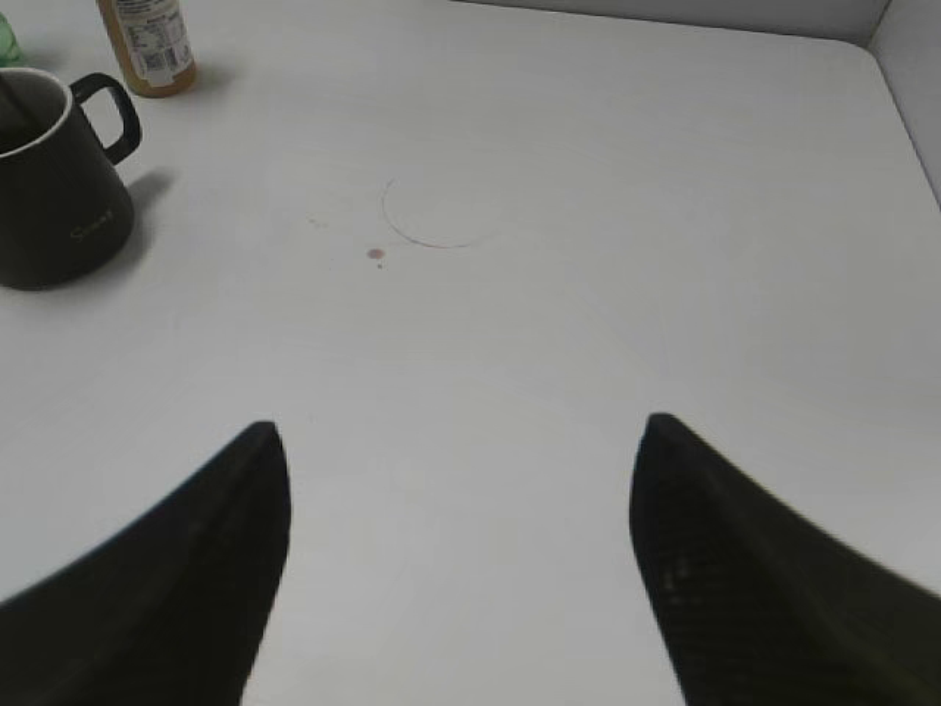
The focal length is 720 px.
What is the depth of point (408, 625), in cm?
30.3
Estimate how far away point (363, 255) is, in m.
0.434
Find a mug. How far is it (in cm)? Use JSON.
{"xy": [59, 183], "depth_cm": 36.8}
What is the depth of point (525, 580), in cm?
31.7
